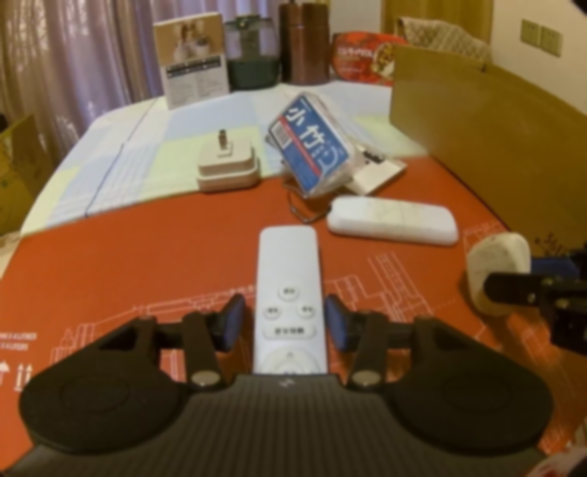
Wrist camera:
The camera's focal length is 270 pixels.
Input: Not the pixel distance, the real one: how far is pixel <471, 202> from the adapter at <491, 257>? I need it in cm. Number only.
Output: 14.1
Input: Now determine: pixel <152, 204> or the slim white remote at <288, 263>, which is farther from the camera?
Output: pixel <152, 204>
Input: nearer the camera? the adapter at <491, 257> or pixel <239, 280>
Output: adapter at <491, 257>
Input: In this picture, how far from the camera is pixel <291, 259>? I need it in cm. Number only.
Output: 16.9
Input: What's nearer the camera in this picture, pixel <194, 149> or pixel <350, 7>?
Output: pixel <194, 149>
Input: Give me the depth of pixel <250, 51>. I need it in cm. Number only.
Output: 46.3
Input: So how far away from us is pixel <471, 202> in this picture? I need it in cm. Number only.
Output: 24.6
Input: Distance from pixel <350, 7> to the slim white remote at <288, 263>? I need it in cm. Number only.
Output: 91.9
